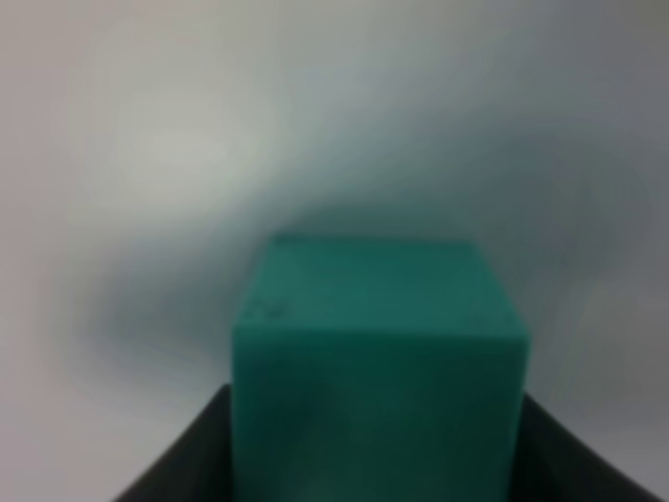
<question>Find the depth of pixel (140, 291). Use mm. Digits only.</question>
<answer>139</answer>
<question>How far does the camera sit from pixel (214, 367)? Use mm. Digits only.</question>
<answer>145</answer>
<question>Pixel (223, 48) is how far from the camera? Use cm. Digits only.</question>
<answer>12.4</answer>
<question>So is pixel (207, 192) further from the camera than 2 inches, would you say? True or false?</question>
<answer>True.</answer>
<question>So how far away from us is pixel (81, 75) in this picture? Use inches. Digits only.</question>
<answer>4.9</answer>
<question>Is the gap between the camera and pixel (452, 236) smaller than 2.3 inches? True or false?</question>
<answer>False.</answer>
